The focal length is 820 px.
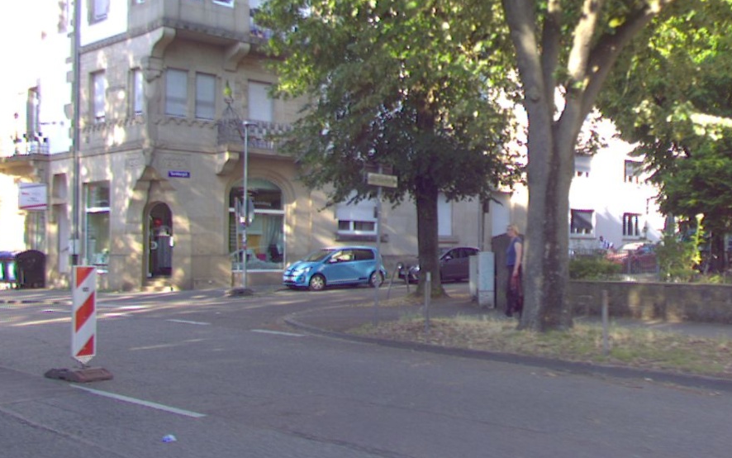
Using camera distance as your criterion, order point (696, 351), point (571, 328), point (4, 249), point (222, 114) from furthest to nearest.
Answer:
point (4, 249), point (222, 114), point (571, 328), point (696, 351)

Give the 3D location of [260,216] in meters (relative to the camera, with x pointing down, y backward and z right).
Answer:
(-0.46, -31.14, -3.73)

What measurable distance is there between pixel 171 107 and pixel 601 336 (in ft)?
66.0

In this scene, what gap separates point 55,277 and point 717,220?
24.3 metres

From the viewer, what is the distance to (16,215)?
32.6 m

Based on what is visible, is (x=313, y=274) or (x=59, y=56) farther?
(x=59, y=56)

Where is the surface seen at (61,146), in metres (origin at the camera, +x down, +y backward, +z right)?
(-2.96, -32.66, -11.08)

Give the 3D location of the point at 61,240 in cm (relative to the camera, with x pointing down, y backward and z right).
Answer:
(45, -3364, -1142)

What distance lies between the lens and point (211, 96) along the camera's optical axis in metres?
30.0

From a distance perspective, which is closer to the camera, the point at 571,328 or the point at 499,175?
the point at 571,328

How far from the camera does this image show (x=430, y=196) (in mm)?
21498

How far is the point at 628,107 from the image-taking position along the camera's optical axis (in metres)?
16.5

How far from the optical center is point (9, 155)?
119 feet

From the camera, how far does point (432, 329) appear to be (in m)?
15.0

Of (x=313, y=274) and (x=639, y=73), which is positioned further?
(x=313, y=274)

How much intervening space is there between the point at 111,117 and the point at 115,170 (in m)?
1.85

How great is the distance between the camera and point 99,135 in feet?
101

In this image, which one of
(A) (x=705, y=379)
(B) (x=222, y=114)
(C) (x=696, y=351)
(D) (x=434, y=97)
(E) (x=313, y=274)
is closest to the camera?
(A) (x=705, y=379)

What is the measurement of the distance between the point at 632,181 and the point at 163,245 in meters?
17.8

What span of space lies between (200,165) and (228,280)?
3980mm

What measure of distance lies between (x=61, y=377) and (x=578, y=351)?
6966 millimetres

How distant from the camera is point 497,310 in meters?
17.5

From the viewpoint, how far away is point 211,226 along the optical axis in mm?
29710
